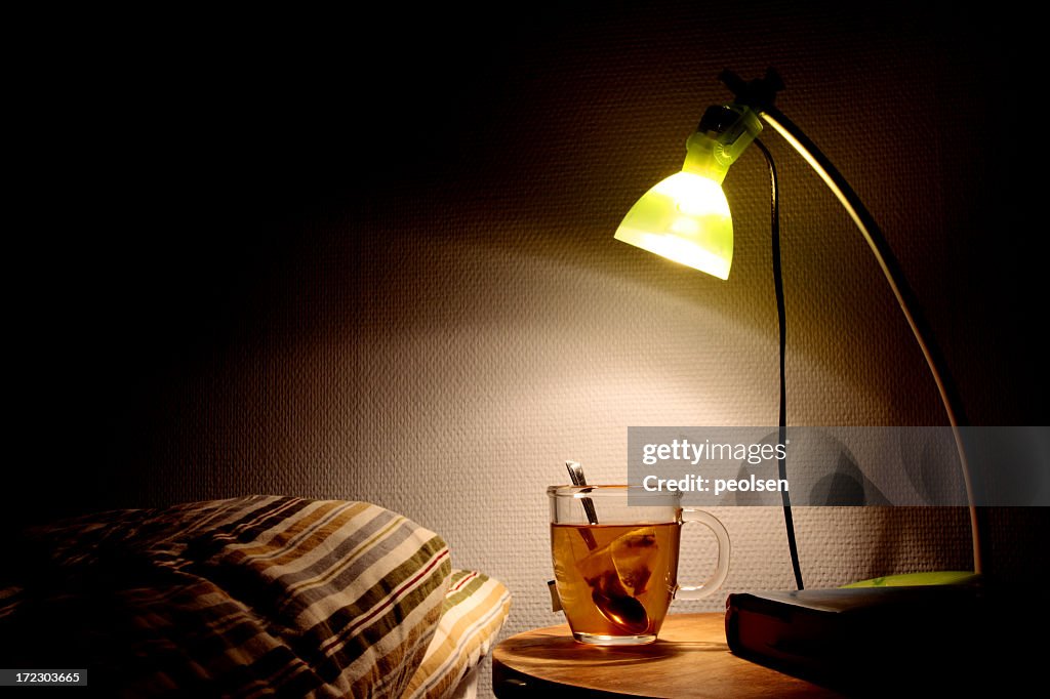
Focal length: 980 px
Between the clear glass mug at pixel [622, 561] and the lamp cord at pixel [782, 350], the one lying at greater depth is the lamp cord.
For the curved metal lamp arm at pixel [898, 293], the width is 0.9 centimeters.
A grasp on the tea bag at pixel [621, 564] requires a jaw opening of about 5.1 centimeters.
